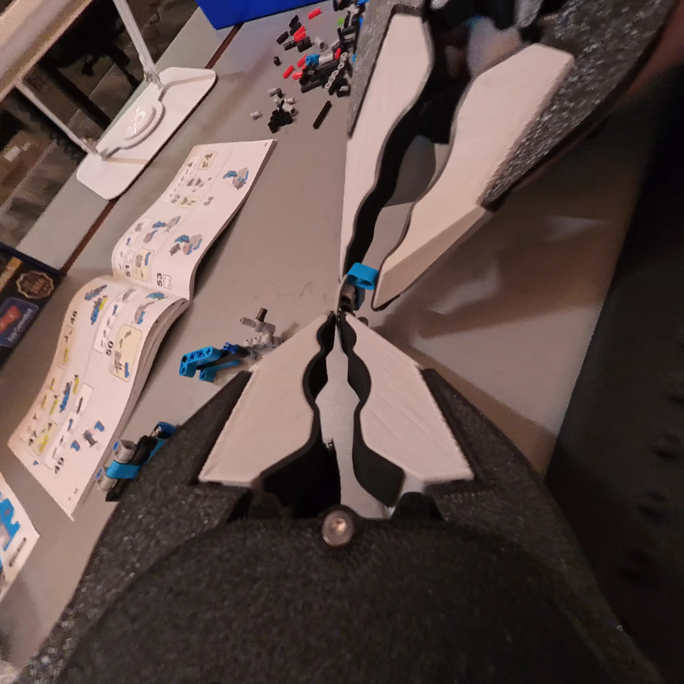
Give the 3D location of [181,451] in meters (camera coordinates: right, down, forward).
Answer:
(-0.039, 0.026, 0.069)

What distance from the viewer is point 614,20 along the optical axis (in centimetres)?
7.3

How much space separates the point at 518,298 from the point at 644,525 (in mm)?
106

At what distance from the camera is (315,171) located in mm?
254

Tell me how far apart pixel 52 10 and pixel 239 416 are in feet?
1.392

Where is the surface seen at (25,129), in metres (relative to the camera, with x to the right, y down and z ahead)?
(-3.031, -2.034, 2.751)

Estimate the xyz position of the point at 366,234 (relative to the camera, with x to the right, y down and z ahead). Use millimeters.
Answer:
(12, -53, 140)

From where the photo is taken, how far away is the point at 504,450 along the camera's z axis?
0.069m

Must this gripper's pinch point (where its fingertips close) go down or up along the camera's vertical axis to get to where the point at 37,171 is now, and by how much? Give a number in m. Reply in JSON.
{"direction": "up", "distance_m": 1.521}

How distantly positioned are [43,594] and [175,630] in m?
0.282

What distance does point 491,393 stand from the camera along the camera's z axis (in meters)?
0.148

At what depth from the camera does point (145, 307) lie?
0.796 ft

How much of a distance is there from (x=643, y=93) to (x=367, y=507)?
291mm

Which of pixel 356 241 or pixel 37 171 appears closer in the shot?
pixel 356 241

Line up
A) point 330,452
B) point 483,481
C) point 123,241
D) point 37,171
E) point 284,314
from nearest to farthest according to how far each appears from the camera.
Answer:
point 483,481 → point 330,452 → point 284,314 → point 123,241 → point 37,171

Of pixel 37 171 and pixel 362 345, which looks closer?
pixel 362 345

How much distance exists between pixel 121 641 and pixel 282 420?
0.148ft

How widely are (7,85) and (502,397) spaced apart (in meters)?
0.479

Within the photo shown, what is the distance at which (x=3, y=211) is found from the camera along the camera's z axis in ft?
8.311

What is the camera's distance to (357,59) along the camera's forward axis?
116 mm

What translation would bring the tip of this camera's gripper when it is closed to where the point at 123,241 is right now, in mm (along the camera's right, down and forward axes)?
(-227, -90, 145)

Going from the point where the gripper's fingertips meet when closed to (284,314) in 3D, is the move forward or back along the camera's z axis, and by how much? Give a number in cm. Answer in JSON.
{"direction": "forward", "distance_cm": 6.0}

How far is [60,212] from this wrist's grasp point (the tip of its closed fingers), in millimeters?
512

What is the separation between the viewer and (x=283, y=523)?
2.05 inches

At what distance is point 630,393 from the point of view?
0.375 feet

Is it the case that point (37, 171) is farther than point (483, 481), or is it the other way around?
point (37, 171)

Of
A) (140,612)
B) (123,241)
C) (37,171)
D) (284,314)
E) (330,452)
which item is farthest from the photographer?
(37,171)
